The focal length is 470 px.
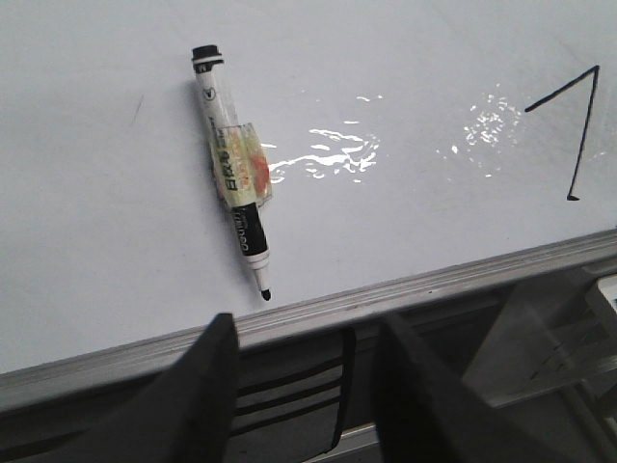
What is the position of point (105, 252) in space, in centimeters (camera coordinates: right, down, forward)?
(-10.8, 2.1, 25.3)

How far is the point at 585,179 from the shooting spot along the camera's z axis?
1.091 feet

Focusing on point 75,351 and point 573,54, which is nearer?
point 75,351

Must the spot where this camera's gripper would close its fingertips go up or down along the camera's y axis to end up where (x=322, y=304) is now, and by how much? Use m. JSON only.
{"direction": "down", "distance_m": 0.023}

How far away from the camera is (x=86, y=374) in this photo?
0.852ft

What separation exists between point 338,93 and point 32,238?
18.0 cm

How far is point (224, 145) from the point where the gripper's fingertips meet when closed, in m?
0.14

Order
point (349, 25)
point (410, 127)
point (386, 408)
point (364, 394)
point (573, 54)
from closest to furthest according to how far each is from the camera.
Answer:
point (386, 408) < point (349, 25) < point (410, 127) < point (573, 54) < point (364, 394)

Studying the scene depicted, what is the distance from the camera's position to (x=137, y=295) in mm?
261

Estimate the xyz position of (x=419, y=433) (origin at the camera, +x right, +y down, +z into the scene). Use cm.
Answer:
(1.8, 3.7, 8.0)

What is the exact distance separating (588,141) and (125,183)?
300 mm

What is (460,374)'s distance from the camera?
0.57 metres

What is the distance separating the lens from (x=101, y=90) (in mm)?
242

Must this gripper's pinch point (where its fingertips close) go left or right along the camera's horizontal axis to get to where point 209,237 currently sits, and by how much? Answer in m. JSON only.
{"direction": "left", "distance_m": 0.055}

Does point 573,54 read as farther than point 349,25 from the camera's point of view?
Yes

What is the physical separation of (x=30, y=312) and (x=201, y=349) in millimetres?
202

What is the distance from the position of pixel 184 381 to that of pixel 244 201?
0.17 m

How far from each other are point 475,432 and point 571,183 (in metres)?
0.31

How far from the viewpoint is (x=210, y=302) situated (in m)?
0.27

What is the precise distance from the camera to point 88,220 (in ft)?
0.82

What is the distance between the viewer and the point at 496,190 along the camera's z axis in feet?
1.04

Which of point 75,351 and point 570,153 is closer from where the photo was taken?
point 75,351

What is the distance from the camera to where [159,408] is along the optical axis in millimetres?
72

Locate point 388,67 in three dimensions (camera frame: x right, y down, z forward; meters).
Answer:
(0.046, -0.085, 0.281)

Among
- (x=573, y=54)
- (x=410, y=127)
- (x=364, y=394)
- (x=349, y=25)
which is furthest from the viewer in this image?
(x=364, y=394)

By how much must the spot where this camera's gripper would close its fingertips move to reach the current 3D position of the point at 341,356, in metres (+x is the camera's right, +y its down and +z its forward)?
(0.030, 0.097, 0.314)

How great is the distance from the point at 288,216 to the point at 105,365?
0.13m
